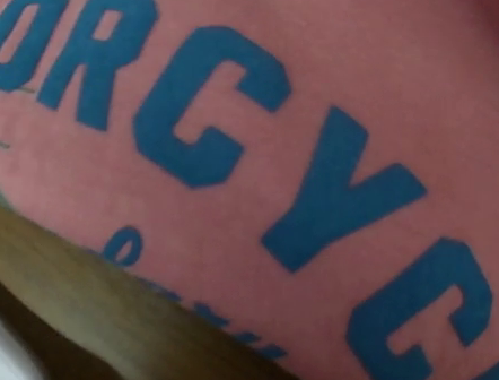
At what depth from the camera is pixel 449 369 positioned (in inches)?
3.00

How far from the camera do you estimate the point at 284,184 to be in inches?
3.16

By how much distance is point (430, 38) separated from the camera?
8.3cm

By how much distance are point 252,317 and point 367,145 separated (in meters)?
0.036

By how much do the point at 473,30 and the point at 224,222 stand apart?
64mm

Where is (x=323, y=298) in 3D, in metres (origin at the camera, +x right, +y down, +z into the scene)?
(0.013, 0.018, 0.080)

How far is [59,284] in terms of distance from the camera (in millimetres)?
98

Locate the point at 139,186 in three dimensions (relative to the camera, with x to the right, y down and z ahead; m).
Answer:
(-0.019, -0.001, 0.083)

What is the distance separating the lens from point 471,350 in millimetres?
76

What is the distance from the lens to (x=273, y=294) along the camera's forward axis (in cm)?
8.1

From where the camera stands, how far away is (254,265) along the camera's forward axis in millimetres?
81

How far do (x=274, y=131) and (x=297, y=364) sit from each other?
0.137 ft

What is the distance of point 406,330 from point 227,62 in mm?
56

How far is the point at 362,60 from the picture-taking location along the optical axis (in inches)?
3.23

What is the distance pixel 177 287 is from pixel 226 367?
2.4 centimetres

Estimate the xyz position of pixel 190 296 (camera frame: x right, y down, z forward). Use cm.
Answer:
(-1.1, 1.9, 8.3)

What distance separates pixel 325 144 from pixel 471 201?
0.093 ft

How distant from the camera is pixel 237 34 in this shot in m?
0.084
